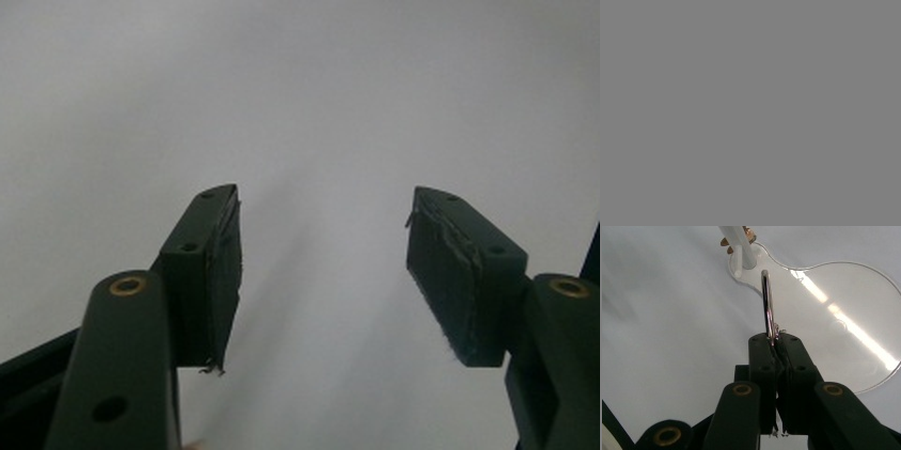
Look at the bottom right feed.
am i right that the spot at pixel <763, 445> is further from camera than the spot at pixel <629, 242>
1: Yes
2: No
2
am i right that the spot at pixel <884, 404> is further from camera than the spot at pixel <795, 355>
1: No
2: Yes
2
please estimate depth for the spot at pixel <671, 384>
1: 0.079 m
2: 0.165 m
3: 0.715 m
4: 0.343 m
4
From the viewpoint of this shot, is the spot at pixel <761, 322> under 0.8 m away?
1: No
2: Yes
2
Give me the range from the camera to the spot at pixel <604, 360>.
1: 0.367 m
2: 0.207 m
1
